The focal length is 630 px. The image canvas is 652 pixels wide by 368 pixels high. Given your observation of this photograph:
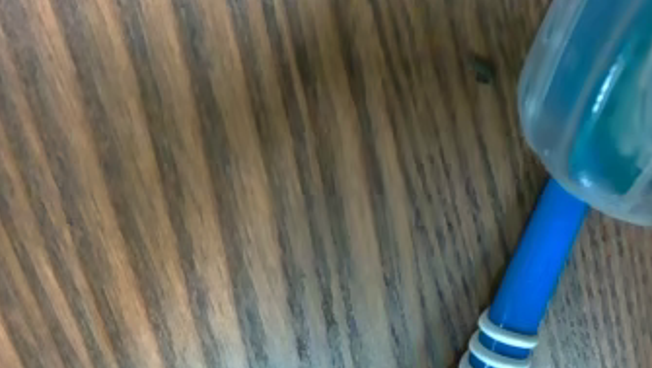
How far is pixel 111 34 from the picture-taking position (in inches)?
3.39

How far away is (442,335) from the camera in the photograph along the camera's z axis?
0.093 m

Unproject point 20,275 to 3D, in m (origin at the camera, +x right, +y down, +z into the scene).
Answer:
(-0.049, 0.015, 0.103)

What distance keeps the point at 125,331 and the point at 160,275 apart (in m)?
0.013

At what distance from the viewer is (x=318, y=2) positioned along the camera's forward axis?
80mm

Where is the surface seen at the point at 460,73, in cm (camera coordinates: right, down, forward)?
(1.7, -1.4, 7.9)

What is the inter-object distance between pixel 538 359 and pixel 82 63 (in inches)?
3.03

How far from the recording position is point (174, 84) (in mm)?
87

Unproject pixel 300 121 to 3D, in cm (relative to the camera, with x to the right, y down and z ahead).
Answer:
(-0.3, -0.8, 8.5)

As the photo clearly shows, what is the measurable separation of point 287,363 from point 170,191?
0.033 m

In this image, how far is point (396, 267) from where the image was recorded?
9.0 centimetres

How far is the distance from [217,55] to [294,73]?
0.035 ft

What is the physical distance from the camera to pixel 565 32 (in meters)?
0.069

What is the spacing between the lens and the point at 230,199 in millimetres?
91

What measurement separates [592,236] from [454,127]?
24 mm

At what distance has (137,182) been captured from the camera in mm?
93

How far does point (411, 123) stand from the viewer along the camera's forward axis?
3.25 inches
